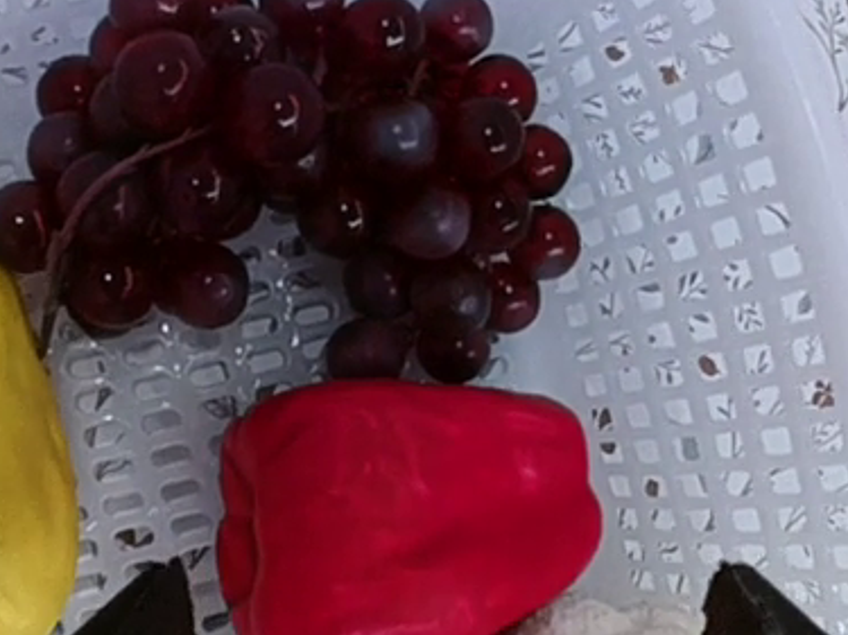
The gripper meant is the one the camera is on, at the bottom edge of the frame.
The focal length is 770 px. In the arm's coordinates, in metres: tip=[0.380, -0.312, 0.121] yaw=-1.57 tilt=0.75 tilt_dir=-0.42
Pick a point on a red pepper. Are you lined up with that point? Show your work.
Red pepper: at (401, 516)
Spot straight below the gripper: (361, 545)
Gap right in the image ≈ 0.009 m
Gap up in the image ≈ 0.005 m
Image right, in the arm's axes = (cos(yaw), sin(yaw)) = (cos(-1.57), sin(-1.57)) = (0.001, -1.000)
Image up, in the arm's axes = (-sin(yaw), cos(yaw)) = (1.000, 0.001)
Move = gap right × image right + gap up × image up = 0.009 × (0.001, -1.000) + 0.005 × (1.000, 0.001) = (0.005, -0.009) m
Target = tip + move = (0.380, -0.312) + (0.005, -0.009) = (0.385, -0.321) m
Distance to move = √(0.005² + (-0.009)²) = 0.010 m
Lined up (within 0.02 m)? 0.010 < 0.02, so yes
